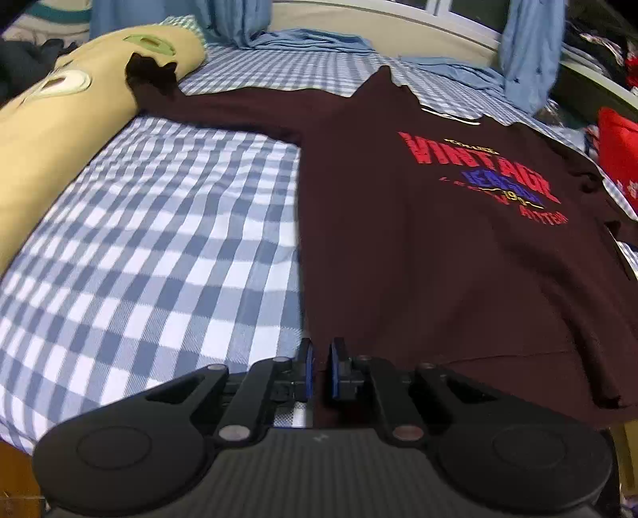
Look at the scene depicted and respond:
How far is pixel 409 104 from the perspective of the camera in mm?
482

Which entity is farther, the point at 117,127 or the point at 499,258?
the point at 117,127

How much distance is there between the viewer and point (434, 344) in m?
0.177

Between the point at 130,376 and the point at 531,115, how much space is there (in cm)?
151.9

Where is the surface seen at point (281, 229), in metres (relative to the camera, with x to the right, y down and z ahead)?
(-0.034, -0.039, 0.244)

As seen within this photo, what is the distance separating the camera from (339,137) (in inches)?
13.26

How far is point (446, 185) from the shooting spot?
0.307m

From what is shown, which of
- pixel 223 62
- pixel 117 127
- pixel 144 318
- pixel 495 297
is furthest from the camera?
pixel 223 62

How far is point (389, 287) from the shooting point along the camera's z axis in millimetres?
205

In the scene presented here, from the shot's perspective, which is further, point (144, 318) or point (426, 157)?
point (426, 157)

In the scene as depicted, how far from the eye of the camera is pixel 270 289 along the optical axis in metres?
0.203

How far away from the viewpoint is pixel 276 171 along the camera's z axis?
0.993ft

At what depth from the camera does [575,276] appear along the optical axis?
231 mm

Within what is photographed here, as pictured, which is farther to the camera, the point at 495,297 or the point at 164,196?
the point at 164,196

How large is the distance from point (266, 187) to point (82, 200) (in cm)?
22.3

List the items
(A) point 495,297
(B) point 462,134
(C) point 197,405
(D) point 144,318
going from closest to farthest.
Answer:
(C) point 197,405 → (D) point 144,318 → (A) point 495,297 → (B) point 462,134

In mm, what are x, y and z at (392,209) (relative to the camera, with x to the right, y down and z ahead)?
(64, -61, 261)

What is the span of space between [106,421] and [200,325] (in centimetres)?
13.0

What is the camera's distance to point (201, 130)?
0.365m

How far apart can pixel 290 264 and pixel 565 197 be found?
1.620ft

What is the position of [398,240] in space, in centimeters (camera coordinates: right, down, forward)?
(6.3, -2.9, 23.7)

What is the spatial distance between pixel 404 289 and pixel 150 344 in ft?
0.581

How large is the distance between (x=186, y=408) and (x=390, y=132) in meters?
0.422
